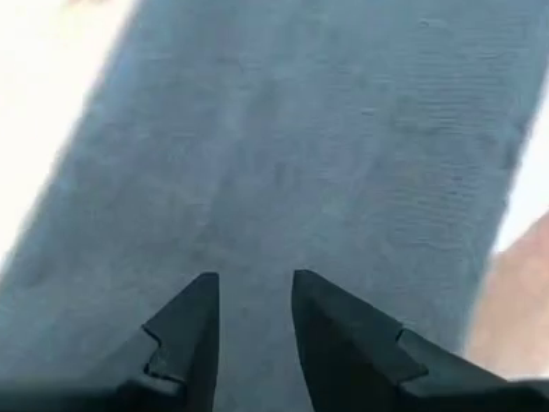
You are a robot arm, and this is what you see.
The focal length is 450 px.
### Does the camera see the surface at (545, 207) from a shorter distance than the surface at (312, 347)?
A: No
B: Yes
A

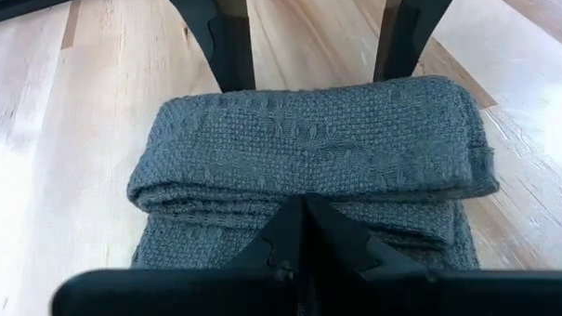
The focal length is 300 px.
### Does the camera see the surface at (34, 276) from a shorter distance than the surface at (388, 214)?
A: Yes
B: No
B

